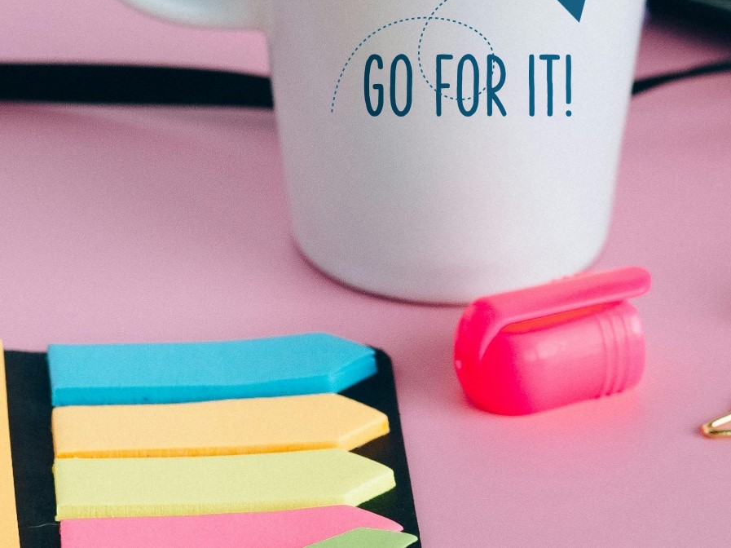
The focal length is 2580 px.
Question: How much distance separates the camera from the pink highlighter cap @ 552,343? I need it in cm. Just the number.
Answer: 42.0

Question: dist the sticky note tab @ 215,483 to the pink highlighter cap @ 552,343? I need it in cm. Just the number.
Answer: 5.9

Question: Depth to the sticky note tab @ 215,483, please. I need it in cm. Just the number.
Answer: 39.8

